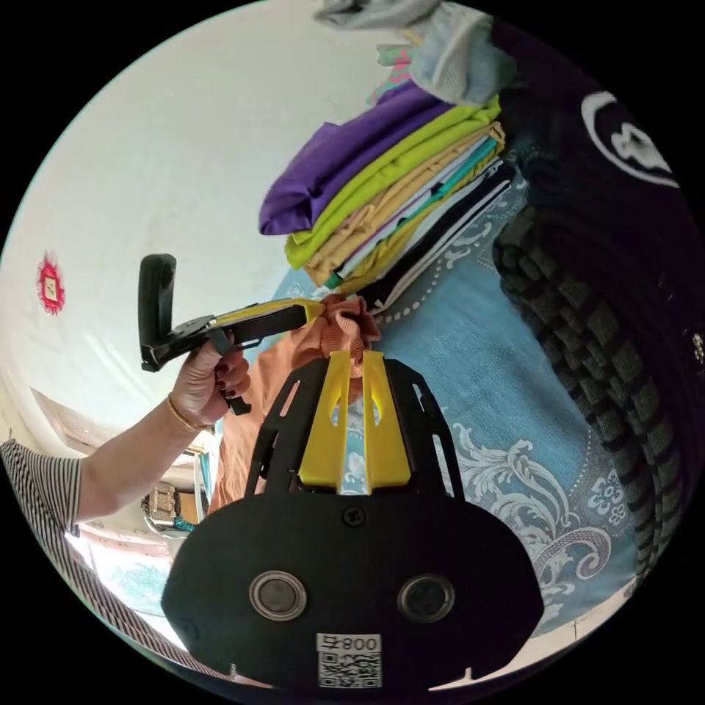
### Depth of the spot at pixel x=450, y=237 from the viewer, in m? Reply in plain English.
The depth is 0.264 meters.

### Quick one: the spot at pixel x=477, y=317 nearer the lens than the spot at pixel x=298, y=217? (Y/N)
N

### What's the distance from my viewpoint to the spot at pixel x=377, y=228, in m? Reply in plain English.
Roughly 0.226 meters from the viewpoint.

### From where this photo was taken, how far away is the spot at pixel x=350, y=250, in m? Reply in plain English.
Maybe 0.237 meters.

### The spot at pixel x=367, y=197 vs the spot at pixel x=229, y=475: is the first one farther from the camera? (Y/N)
N

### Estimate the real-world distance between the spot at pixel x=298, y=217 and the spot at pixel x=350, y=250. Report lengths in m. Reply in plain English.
My estimate is 0.075 meters.

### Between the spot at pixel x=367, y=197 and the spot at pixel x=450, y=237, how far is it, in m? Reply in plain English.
Close to 0.153 meters.

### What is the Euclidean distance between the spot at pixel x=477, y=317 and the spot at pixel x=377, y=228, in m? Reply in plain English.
Roughly 0.167 meters in a straight line.

